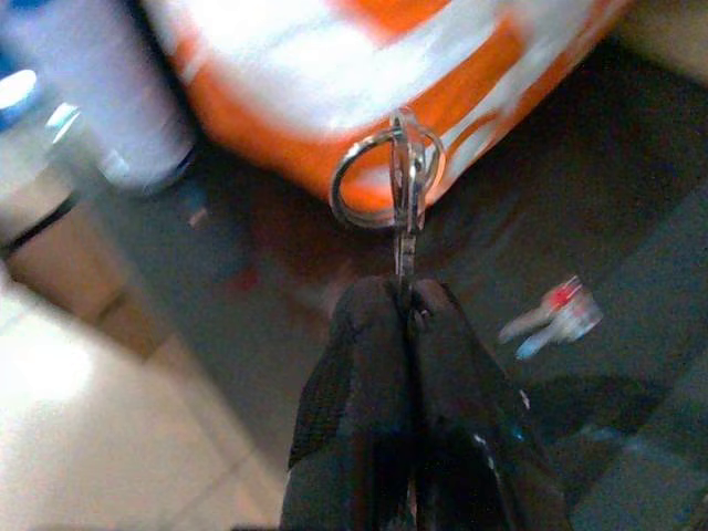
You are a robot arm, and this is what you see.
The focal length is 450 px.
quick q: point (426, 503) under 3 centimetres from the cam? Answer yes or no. no
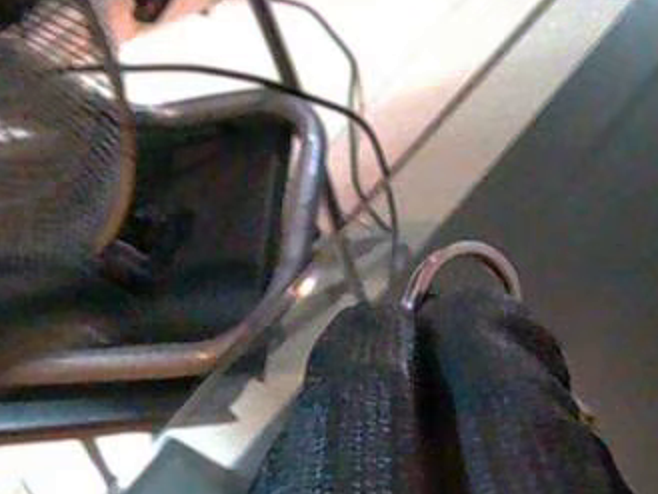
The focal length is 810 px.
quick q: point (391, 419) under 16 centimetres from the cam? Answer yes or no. yes
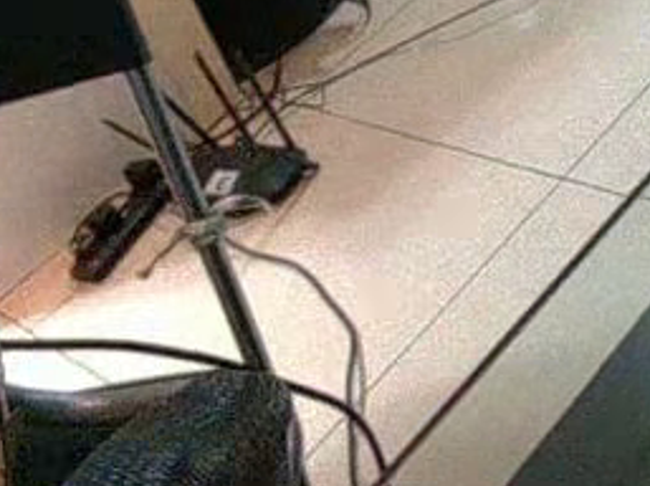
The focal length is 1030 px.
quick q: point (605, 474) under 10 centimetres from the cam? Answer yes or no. no
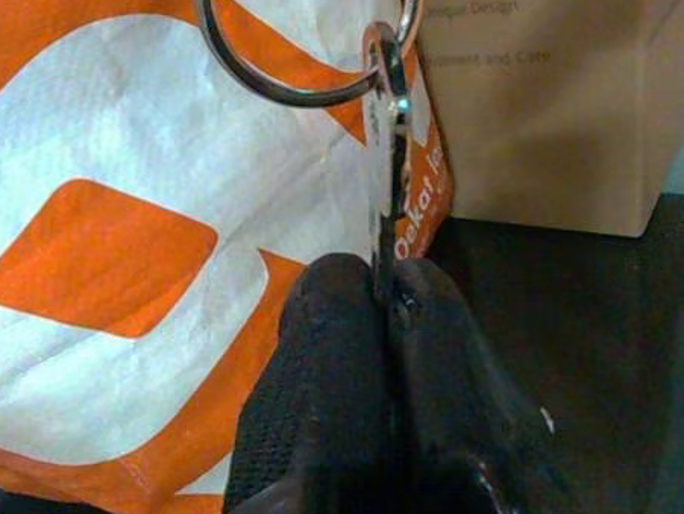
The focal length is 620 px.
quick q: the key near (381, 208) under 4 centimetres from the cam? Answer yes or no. no
